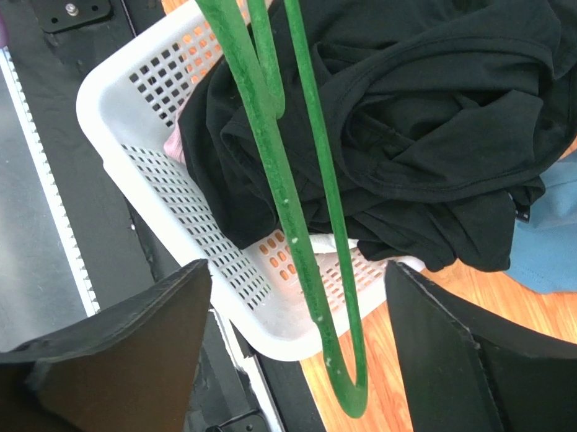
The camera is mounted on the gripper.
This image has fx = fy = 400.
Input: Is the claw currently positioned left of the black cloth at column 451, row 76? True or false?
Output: True.
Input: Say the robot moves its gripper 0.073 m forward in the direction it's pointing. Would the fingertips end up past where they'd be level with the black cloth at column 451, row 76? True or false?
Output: False.
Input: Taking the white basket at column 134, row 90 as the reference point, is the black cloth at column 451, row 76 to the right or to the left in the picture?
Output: Right.
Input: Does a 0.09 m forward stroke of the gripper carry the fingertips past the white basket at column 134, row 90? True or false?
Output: False.
